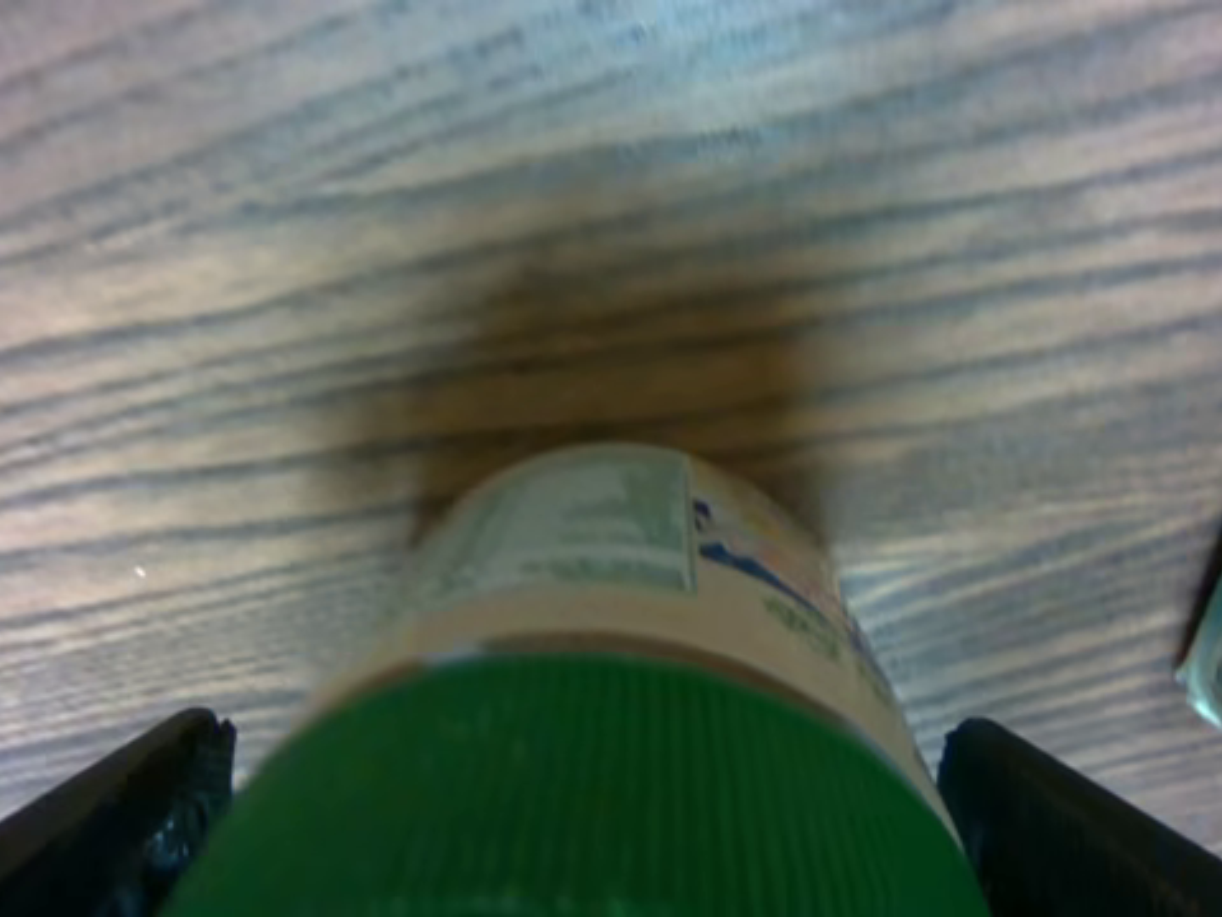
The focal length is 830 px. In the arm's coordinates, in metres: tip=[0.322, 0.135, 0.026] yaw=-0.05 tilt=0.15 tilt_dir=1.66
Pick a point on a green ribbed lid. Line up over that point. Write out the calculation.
Green ribbed lid: at (594, 739)
Where the gripper would land: (613, 621)
Error right in the picture ≈ 0.000 m
Error up in the picture ≈ 0.022 m (as if seen from straight overhead; perspective puts the point's pixel below the landing spot)
Picture right, in the arm's axes = (cos(yaw), sin(yaw)) = (cos(-0.05), sin(-0.05)) = (0.999, -0.050)
Picture up, in the arm's axes = (-sin(yaw), cos(yaw)) = (0.050, 0.999)
Move = error right × picture right + error up × picture up = 0.000 × (0.999, -0.050) + 0.022 × (0.050, 0.999) = (0.001, 0.022) m
Target = tip + move = (0.322, 0.135) + (0.001, 0.022) = (0.323, 0.157) m
Distance to move = √(0.001² + 0.022²) = 0.022 m
Lined up before the move (within 0.02 m)? 0.022 ≥ 0.02, so no
